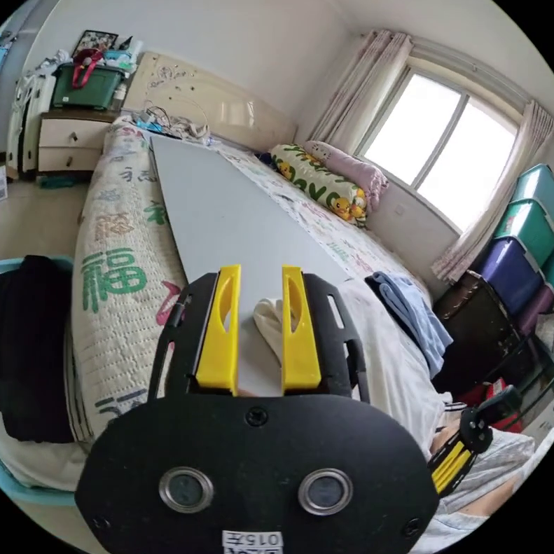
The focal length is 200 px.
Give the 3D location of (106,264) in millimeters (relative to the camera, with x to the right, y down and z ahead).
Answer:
(-303, -17, 268)

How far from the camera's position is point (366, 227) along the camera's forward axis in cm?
229.0

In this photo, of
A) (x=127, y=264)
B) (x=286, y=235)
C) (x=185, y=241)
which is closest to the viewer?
(x=127, y=264)

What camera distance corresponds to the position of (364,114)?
1927 mm

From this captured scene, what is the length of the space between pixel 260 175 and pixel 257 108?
1625 millimetres

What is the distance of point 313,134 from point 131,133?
249.1 centimetres

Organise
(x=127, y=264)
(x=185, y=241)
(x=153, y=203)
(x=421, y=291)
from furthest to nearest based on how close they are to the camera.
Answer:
(x=421, y=291)
(x=153, y=203)
(x=185, y=241)
(x=127, y=264)

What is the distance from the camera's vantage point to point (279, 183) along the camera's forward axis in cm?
155.9

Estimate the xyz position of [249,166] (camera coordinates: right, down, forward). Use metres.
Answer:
(-0.232, -0.977, 1.557)

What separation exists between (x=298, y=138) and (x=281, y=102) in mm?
654

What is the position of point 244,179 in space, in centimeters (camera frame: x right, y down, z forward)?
(-18.0, -55.6, 102.9)

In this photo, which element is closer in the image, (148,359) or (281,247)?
(148,359)

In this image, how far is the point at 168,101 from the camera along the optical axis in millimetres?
1386

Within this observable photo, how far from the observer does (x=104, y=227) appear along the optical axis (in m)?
0.324

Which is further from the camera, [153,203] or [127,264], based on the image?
[153,203]

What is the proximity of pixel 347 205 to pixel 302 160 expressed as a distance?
29.98 inches

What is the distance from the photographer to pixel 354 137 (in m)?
2.117

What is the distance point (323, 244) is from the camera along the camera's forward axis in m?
0.866

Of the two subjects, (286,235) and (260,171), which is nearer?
(286,235)

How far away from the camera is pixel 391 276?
80.4cm

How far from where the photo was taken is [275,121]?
2404 millimetres

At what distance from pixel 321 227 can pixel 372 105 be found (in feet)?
7.809

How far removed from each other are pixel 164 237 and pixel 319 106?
10.580ft
